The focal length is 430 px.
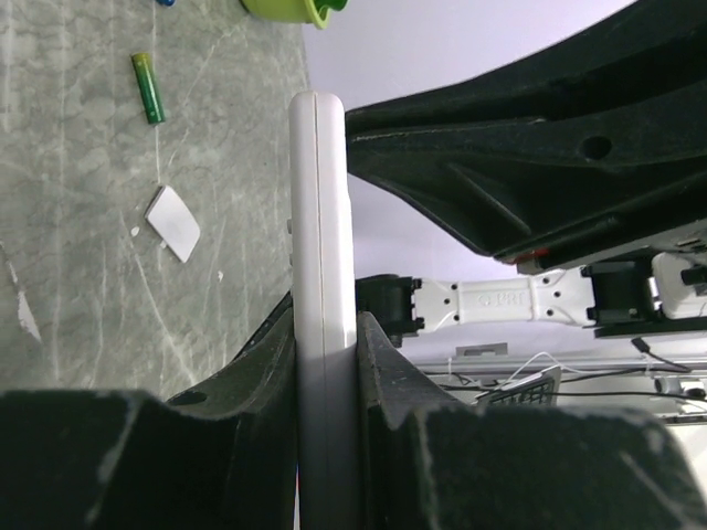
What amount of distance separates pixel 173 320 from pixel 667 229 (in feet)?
0.924

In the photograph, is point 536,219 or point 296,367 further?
point 536,219

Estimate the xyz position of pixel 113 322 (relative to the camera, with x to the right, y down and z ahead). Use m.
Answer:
(-0.136, 0.031, 0.244)

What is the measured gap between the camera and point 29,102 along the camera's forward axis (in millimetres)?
203

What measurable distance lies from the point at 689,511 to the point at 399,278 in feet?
1.603

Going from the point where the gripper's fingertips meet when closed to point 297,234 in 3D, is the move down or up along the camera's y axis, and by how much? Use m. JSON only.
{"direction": "up", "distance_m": 0.027}

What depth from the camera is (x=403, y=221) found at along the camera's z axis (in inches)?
31.87

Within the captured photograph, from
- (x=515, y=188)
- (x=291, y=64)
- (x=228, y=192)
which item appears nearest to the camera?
(x=515, y=188)

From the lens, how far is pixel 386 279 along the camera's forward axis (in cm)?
52.1

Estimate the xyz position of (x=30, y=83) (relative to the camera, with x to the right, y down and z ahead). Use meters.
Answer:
(-0.154, -0.088, 0.204)

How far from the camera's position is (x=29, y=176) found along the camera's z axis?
0.200 meters

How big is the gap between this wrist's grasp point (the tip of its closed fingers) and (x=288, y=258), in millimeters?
395

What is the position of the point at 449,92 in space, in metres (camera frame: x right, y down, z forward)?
(0.033, -0.060, 0.146)

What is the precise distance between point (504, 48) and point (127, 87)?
0.612 m

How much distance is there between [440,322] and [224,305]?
0.250 m

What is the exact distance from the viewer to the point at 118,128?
260 millimetres

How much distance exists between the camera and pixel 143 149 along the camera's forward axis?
0.281 m

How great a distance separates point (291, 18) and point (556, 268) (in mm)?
413

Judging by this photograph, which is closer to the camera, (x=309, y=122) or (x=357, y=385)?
(x=357, y=385)

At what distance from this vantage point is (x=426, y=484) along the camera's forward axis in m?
0.030

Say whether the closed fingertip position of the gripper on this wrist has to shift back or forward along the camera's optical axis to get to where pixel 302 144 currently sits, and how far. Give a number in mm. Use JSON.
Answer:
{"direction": "back", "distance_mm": 31}

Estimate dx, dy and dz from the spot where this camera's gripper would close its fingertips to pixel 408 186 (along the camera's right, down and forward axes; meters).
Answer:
(0.025, -0.046, 0.001)

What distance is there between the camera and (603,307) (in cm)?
45.7

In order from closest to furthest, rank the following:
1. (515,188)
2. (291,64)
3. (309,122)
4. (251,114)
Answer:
(309,122)
(515,188)
(251,114)
(291,64)

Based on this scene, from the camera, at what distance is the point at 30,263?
7.76 inches

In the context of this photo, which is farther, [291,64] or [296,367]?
[291,64]

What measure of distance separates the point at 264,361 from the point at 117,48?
263 millimetres
